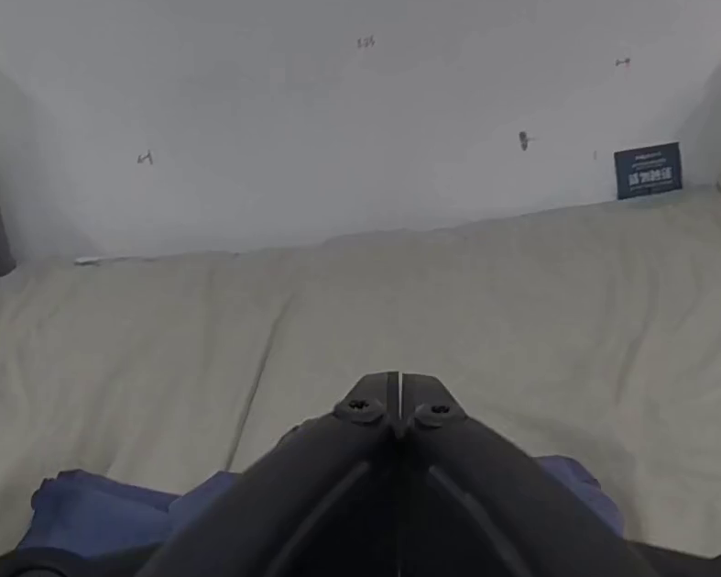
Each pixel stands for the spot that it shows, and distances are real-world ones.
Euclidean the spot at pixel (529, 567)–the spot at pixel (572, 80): 1228 mm.
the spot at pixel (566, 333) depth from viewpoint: 614 mm.
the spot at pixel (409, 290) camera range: 851 mm.
